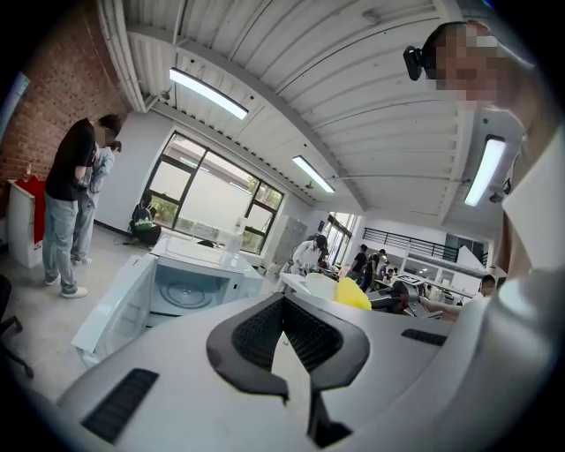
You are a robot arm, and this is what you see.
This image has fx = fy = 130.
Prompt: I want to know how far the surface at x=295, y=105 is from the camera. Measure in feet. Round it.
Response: 5 feet

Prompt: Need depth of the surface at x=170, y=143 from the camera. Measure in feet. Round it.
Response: 8 feet

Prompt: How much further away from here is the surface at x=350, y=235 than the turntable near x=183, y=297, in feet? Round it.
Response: 19 feet

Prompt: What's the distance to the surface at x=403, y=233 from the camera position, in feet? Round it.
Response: 18 feet

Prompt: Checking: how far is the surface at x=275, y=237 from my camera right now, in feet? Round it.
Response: 13 feet

